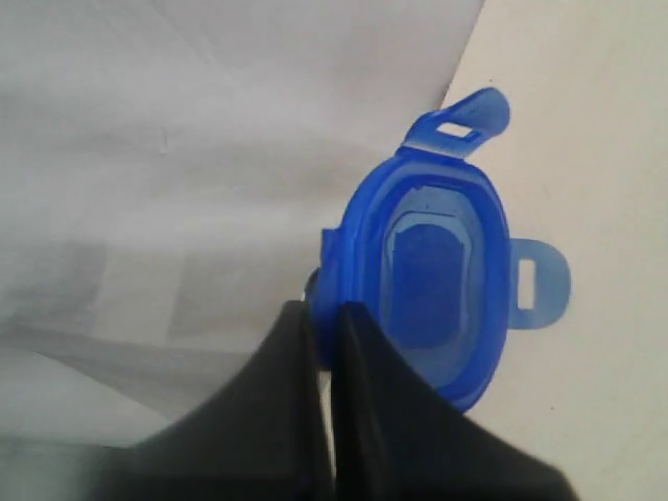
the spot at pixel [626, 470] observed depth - 32 centimetres
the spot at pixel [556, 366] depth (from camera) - 38 centimetres
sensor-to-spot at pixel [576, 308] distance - 37 centimetres
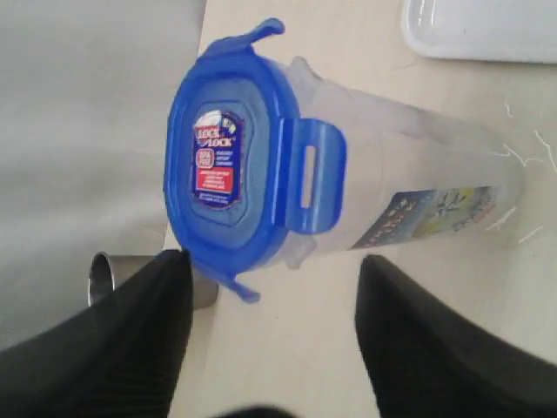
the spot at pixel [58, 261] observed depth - 55 centimetres
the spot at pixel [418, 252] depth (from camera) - 30 centimetres
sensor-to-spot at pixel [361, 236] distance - 18 centimetres
